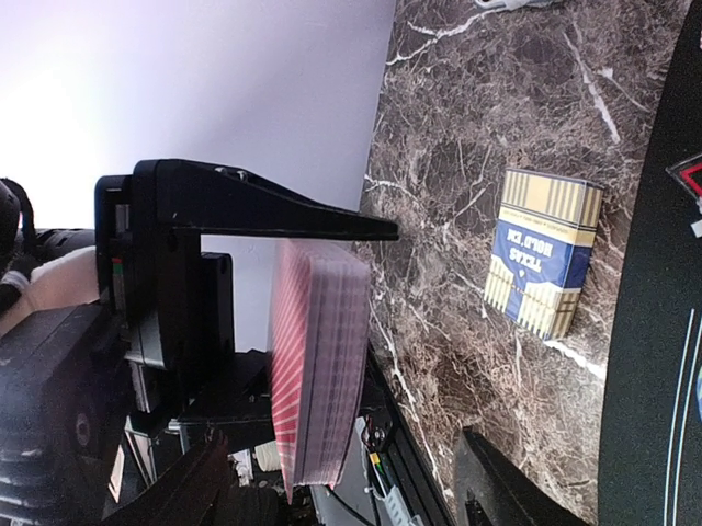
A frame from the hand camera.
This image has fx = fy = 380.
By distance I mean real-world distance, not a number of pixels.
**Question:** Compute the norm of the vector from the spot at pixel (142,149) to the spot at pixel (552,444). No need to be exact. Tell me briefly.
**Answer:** Just about 22 inches.

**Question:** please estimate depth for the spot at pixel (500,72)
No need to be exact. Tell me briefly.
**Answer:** Roughly 10 inches.

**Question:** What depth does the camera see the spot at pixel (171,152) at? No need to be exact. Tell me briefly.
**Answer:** The depth is 19 inches.

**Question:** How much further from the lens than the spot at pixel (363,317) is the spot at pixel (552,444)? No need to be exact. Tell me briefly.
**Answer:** The spot at pixel (552,444) is 4 inches farther back.

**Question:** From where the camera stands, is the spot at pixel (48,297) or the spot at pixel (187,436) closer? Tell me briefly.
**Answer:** The spot at pixel (48,297) is closer to the camera.

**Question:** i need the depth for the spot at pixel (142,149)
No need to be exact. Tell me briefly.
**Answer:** Maybe 18 inches.

